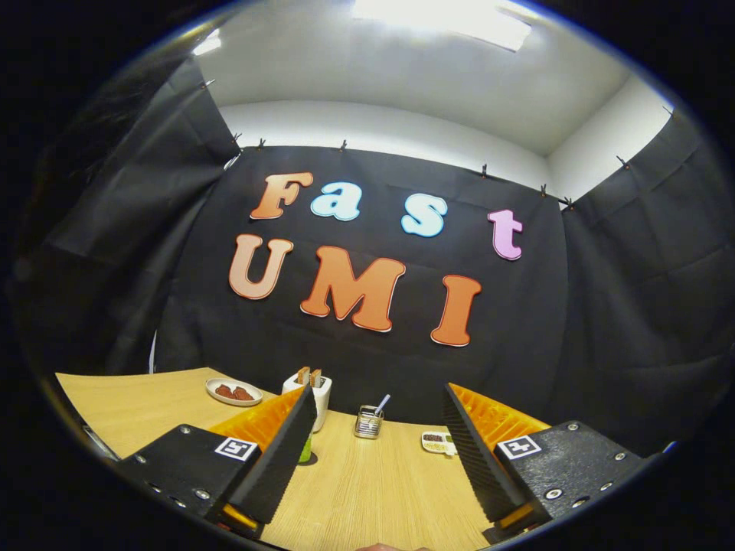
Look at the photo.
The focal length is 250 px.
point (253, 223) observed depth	107.1 cm
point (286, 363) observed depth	83.5 cm
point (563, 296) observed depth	84.0 cm
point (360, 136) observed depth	170.8 cm
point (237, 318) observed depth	91.6 cm
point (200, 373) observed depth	73.0 cm
